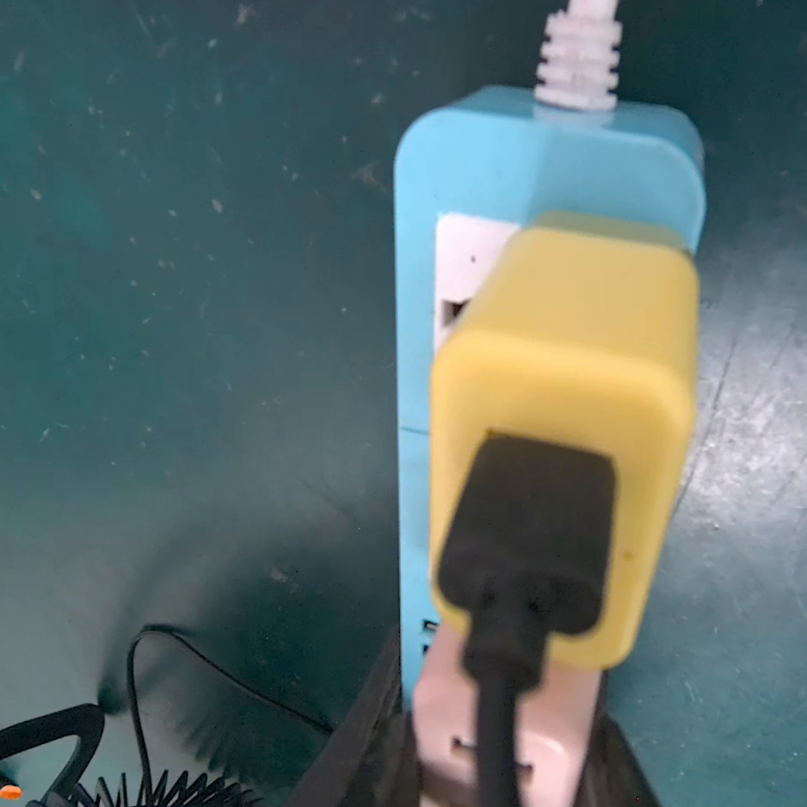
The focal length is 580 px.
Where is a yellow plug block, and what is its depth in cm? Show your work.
Position in the image: (567, 357)
Edge pixels: (431, 400), (683, 463)
Span in pixels = sqrt((683 - 431)^2 + (463 - 400)^2) = 260 px
Physical span ≈ 2.8 cm
Distance = focal length * physical span / span in pixels = 580 * 2.8 / 260 = 6.2 cm
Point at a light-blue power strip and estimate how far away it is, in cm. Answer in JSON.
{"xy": [498, 156], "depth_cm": 8.5}
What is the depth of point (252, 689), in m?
0.249
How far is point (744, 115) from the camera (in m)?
0.107
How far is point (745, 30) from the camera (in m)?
0.101
